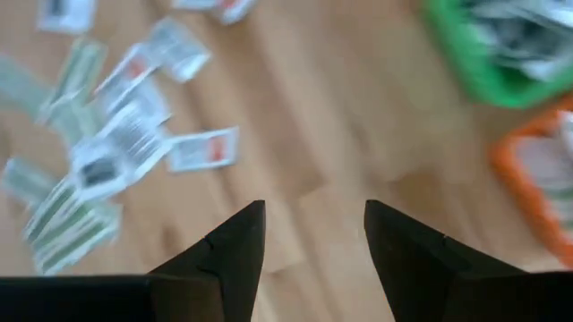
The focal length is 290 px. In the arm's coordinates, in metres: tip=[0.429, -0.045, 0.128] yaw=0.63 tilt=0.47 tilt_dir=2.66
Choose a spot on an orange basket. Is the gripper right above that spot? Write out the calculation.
Orange basket: at (542, 126)
Going straight down, the gripper lands at: (340, 192)
Error right in the image: about 0.130 m
Error up in the image: about 0.044 m
Image right, in the arm's axes = (cos(yaw), sin(yaw)) = (cos(0.63), sin(0.63)) = (0.808, 0.589)
Image up, in the arm's axes = (-sin(yaw), cos(yaw)) = (-0.589, 0.808)
Move = error right * image right + error up * image up = 0.130 * (0.808, 0.589) + 0.044 * (-0.589, 0.808) = (0.079, 0.112) m
Target = tip + move = (0.429, -0.045) + (0.079, 0.112) = (0.508, 0.067) m
Length of the move = sqrt(0.079^2 + 0.112^2) = 0.137 m
Lined up (within 0.02 m)? 0.137 >= 0.02, so no
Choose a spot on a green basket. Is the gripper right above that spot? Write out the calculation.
Green basket: at (498, 84)
Going straight down, the gripper lands at: (340, 192)
Error right in the image: about 0.109 m
Error up in the image: about 0.074 m
Image right, in the arm's axes = (cos(yaw), sin(yaw)) = (cos(0.63), sin(0.63)) = (0.808, 0.589)
Image up, in the arm's axes = (-sin(yaw), cos(yaw)) = (-0.589, 0.808)
Move = error right * image right + error up * image up = 0.109 * (0.808, 0.589) + 0.074 * (-0.589, 0.808) = (0.044, 0.124) m
Target = tip + move = (0.429, -0.045) + (0.044, 0.124) = (0.473, 0.079) m
Length of the move = sqrt(0.044^2 + 0.124^2) = 0.132 m
Lined up (within 0.02 m)? 0.132 >= 0.02, so no
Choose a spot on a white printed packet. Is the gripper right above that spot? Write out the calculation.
White printed packet: at (203, 150)
Going straight down, the gripper lands at: (340, 192)
Error right in the image: about -0.119 m
Error up in the image: about 0.036 m
Image right, in the arm's axes = (cos(yaw), sin(yaw)) = (cos(0.63), sin(0.63)) = (0.808, 0.589)
Image up, in the arm's axes = (-sin(yaw), cos(yaw)) = (-0.589, 0.808)
Move = error right * image right + error up * image up = -0.119 * (0.808, 0.589) + 0.036 * (-0.589, 0.808) = (-0.117, -0.041) m
Target = tip + move = (0.429, -0.045) + (-0.117, -0.041) = (0.312, -0.086) m
Length of the move = sqrt((-0.117)^2 + (-0.041)^2) = 0.124 m
Lined up (within 0.02 m)? 0.124 >= 0.02, so no
